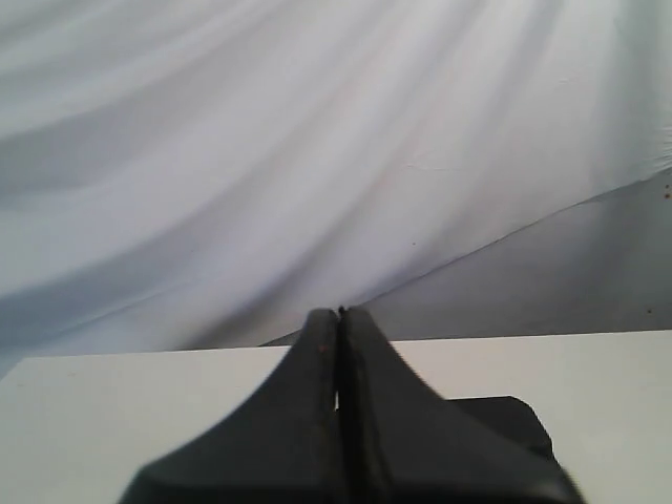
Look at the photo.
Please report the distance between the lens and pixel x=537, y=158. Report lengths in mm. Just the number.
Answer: 1011
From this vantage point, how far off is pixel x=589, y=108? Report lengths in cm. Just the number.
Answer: 97.9
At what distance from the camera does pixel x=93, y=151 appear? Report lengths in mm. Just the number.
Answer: 982
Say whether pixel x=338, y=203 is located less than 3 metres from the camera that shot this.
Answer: yes
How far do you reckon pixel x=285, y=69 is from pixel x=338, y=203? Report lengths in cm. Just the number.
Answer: 26.7
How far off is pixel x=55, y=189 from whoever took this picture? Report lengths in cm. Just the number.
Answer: 100.4
